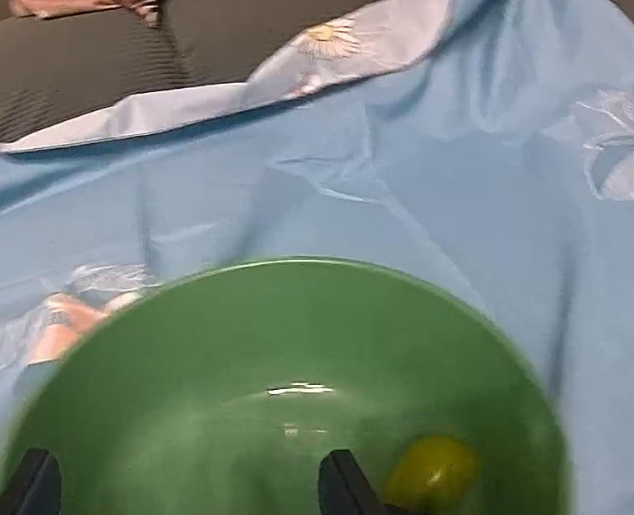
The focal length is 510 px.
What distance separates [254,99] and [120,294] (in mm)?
276

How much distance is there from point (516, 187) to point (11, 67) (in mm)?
545

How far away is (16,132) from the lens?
1.568ft

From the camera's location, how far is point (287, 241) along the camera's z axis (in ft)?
1.218

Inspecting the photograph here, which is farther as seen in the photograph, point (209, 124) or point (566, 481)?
point (209, 124)

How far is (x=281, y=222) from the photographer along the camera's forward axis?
38.5 cm

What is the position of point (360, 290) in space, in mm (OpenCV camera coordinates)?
(20, 15, 230)

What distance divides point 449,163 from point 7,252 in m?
0.423

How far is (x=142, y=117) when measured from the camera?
0.508m

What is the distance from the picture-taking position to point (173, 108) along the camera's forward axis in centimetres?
50.5

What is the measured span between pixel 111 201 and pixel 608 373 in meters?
0.433

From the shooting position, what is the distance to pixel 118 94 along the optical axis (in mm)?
514

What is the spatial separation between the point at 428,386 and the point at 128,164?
1.376 ft

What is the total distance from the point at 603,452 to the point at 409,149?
13.00 inches

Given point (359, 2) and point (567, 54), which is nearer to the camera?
point (567, 54)

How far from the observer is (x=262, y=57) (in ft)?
1.737

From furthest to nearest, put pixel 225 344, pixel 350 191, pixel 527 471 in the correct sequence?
pixel 350 191, pixel 225 344, pixel 527 471

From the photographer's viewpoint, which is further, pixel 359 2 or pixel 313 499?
pixel 359 2

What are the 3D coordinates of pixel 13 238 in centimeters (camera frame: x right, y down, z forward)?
(-28.8, -2.5, 42.4)

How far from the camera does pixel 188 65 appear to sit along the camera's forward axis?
0.537 m

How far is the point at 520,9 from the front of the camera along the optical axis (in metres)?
0.508

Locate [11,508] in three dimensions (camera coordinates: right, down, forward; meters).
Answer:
(-0.053, 0.044, 0.069)

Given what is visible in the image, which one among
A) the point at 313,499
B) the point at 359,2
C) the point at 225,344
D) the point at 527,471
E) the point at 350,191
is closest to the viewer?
the point at 527,471
